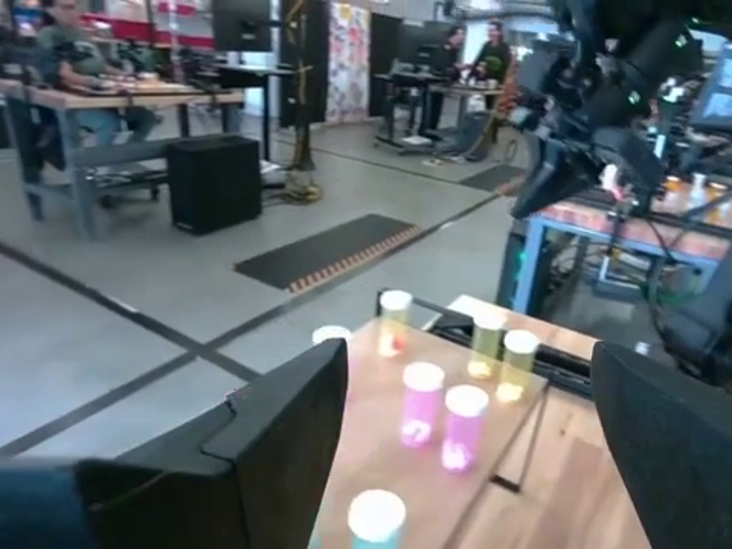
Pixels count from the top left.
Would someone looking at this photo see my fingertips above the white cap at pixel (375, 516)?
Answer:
Yes.
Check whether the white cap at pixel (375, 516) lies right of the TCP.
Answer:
no
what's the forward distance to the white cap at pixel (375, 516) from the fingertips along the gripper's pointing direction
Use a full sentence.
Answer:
Projected onto the approach axis, the distance from the fingertips to the white cap at pixel (375, 516) comes to 9.5cm.
